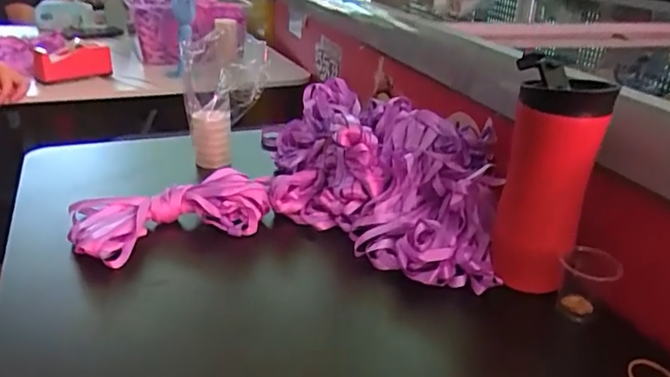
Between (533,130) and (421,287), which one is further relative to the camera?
(421,287)

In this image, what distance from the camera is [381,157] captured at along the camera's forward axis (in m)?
0.64

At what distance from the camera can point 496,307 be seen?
0.51 m

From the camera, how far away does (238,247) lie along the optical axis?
58.6 cm

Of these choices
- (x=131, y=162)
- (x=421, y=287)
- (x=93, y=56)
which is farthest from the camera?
(x=93, y=56)

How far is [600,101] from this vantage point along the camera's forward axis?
442mm

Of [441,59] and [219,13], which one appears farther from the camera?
[219,13]

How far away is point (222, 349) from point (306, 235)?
14.4cm

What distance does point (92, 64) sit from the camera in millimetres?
1249

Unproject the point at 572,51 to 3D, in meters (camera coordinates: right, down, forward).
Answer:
(0.464, -0.268, 1.088)

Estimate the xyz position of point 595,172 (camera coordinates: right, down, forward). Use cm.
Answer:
(23.0, -1.4, 49.0)

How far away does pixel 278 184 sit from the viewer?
62.1 centimetres

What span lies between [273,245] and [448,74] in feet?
2.52

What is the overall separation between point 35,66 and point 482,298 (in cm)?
119.1

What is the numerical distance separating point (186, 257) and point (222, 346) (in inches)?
3.81

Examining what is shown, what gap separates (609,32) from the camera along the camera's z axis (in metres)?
1.07

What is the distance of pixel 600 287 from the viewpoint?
0.49 meters

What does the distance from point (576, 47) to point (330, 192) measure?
0.71 m

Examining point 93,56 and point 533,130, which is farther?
point 93,56

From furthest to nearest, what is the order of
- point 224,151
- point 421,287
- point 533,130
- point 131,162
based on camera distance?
point 131,162, point 224,151, point 421,287, point 533,130

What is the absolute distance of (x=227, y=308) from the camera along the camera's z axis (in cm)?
55.6

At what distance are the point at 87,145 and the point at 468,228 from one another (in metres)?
0.58

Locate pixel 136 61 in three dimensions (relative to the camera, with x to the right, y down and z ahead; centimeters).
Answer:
(-57.1, -36.5, 159.8)
